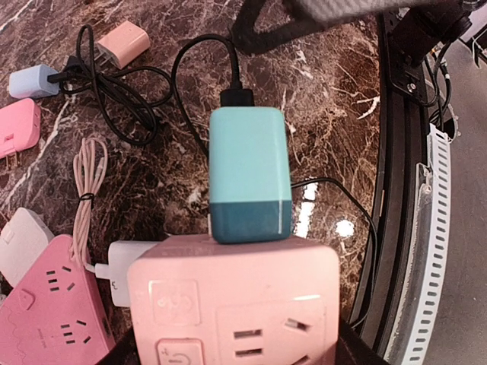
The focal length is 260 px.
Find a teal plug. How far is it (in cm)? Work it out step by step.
Position in the image: (251, 203)
Edges: (209, 175), (289, 173)
Size in the image = √((289 − 209)² + (175 − 173)²) = 80 px
True size ≈ 2.6 cm
Depth = focal length × true size / size in the image = 260 × 2.6 / 80 = 8.4 cm
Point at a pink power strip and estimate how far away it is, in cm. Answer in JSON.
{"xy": [53, 318], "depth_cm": 14.3}
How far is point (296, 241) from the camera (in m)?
0.079
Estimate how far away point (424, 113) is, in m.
0.285
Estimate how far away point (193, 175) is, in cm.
22.3
